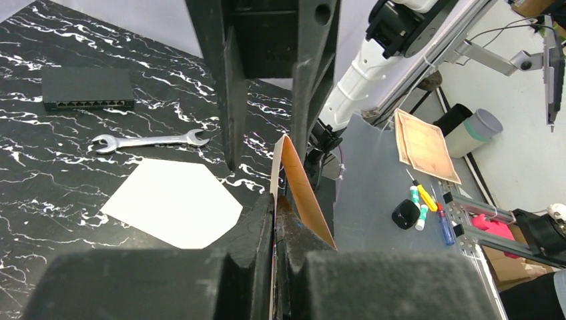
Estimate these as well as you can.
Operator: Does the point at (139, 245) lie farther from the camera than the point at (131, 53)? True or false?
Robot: False.
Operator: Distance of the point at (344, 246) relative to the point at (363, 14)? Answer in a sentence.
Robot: The 3D distance between the point at (363, 14) and the point at (344, 246) comes to 58.4 centimetres.
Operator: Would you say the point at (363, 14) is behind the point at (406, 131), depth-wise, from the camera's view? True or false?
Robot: False.
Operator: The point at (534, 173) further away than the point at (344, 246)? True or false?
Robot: True.
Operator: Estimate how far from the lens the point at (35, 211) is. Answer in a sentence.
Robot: The point at (35, 211) lies at roughly 45.1 centimetres from the camera.
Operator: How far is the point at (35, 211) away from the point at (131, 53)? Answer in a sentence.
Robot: distance from the point at (35, 211) to the point at (131, 53) is roughly 45.7 centimetres
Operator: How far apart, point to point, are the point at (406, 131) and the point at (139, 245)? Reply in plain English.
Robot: Straight-line distance, the point at (406, 131) to the point at (139, 245): 86.8 centimetres.
